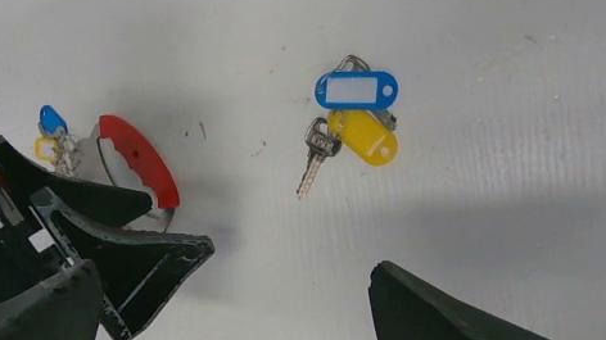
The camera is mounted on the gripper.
[request] If a hook dragged the curved red plastic strip at (131, 144) horizontally until it reached the nearer side edge of the picture, would it move right or left?
A: right B: left
[reply] B
[request] In pixel coordinates where y counts downward from the top row, which of the silver key at (322, 144) or the blue tag at (371, 91) has the larger y value?
A: the blue tag B: the silver key
[reply] B
[request] If the arm was aimed at the yellow-tagged key at (357, 127) but stopped at the curved red plastic strip at (131, 144), on which side of its target did it miss, right or left?
A: left B: right
[reply] A
[request] If paint floods the photo upward from the bottom, does the blue tag at (371, 91) stay clear of it longer than the curved red plastic strip at (131, 144)?
A: yes B: no
[reply] A
